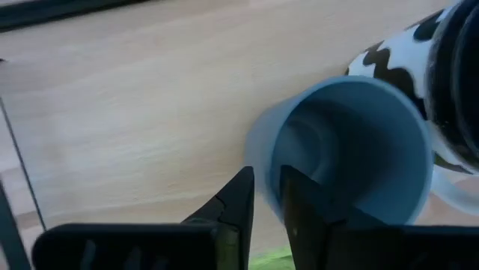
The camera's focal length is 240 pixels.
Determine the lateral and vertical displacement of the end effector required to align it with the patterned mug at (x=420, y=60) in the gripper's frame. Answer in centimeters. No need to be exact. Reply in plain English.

The sideways and vertical offset from the gripper's axis to the patterned mug at (x=420, y=60) is 9 cm right and 5 cm up.

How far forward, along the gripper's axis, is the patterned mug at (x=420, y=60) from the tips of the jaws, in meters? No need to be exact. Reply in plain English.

The approach-axis offset between the TCP and the patterned mug at (x=420, y=60) is 0.05 m.

